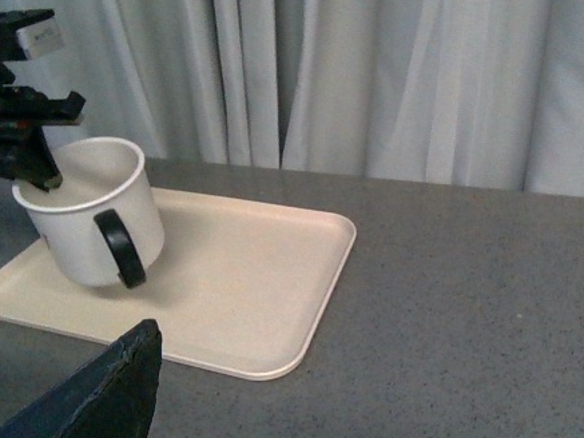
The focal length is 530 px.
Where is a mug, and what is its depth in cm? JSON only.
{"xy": [99, 225], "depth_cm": 38.9}
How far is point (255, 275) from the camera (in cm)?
50.0
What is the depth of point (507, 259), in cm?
51.3
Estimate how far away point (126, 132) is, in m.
0.714
